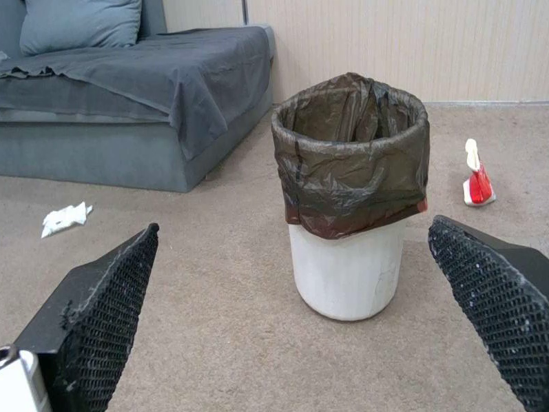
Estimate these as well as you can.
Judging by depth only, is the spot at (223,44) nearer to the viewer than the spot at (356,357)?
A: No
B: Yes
A
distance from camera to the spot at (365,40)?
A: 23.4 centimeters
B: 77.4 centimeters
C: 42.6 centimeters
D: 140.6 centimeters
D
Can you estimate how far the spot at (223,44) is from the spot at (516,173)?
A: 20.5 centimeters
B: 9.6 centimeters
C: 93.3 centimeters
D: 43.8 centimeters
C
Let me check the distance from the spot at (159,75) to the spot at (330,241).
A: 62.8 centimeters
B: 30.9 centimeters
A
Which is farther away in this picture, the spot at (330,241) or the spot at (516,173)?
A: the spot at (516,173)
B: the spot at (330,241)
A
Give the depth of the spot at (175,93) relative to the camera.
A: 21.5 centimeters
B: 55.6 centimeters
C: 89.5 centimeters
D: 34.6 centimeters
C
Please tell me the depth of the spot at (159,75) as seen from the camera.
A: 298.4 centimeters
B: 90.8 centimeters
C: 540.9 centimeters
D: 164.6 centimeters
B
